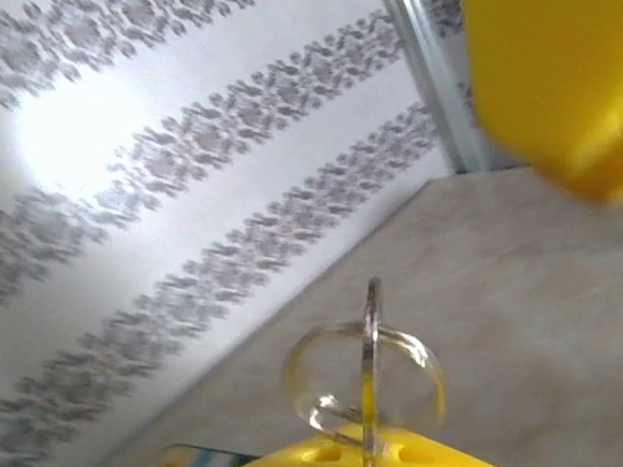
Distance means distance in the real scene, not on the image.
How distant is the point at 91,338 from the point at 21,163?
16.5cm

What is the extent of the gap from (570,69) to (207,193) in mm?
575

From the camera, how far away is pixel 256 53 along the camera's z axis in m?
0.658

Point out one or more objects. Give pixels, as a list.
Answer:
- key ring [363,375]

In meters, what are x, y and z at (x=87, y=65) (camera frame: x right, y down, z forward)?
(-0.204, -0.154, 0.551)

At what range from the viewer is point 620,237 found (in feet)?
1.546

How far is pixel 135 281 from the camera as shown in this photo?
57.1 centimetres

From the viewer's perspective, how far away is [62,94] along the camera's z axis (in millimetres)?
538

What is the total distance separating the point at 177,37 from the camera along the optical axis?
0.603 meters

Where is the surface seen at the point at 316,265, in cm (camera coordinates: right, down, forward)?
(0.7, 3.8, 69.7)

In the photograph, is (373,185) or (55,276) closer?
(55,276)

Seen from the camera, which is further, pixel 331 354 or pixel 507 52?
pixel 331 354

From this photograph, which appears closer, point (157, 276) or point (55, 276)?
point (55, 276)

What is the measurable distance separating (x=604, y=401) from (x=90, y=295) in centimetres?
43.7

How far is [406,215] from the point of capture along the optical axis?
0.738 meters

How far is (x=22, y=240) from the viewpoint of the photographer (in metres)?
0.515

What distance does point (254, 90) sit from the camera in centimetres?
65.6

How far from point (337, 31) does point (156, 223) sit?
335 mm
